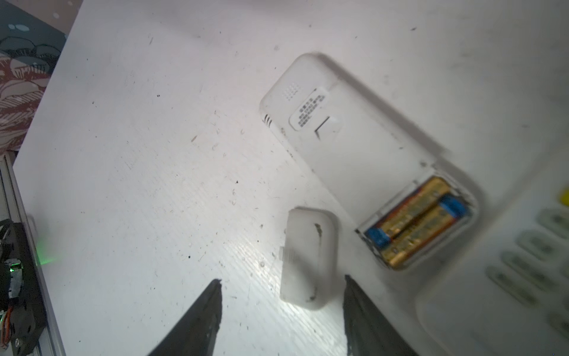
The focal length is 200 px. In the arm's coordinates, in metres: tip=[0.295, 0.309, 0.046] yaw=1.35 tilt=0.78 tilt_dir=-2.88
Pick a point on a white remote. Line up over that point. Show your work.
White remote: pixel (354, 144)
Spot straight below the gripper: (301, 274)
Gap right in the image ≈ 0.036 m
Gap up in the image ≈ 0.068 m
Image right, in the arm's axes = (cos(yaw), sin(yaw)) = (cos(1.35), sin(1.35)) = (0.219, 0.976)
Image up, in the arm's axes = (-sin(yaw), cos(yaw)) = (-0.976, 0.219)
Move = gap right × image right + gap up × image up = 0.036 × (0.219, 0.976) + 0.068 × (-0.976, 0.219) = (-0.058, 0.050) m
New position = tip + move = (0.295, 0.309) + (-0.058, 0.050) = (0.237, 0.359) m
Distance to move = √((-0.058)² + 0.050²) = 0.077 m
Lined up already (within 0.02 m)? 0.077 ≥ 0.02, so no
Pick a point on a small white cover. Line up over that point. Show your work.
Small white cover: pixel (309, 256)
Spot straight below the gripper: (301, 274)
Gap right in the image ≈ 0.005 m
Gap up in the image ≈ 0.010 m
Image right, in the arm's axes = (cos(yaw), sin(yaw)) = (cos(1.35), sin(1.35)) = (0.219, 0.976)
Image up, in the arm's axes = (-sin(yaw), cos(yaw)) = (-0.976, 0.219)
Move = gap right × image right + gap up × image up = 0.005 × (0.219, 0.976) + 0.010 × (-0.976, 0.219) = (-0.009, 0.007) m
New position = tip + move = (0.295, 0.309) + (-0.009, 0.007) = (0.286, 0.316) m
Distance to move = √((-0.009)² + 0.007²) = 0.011 m
Lined up already (within 0.02 m)? 0.011 < 0.02, so yes
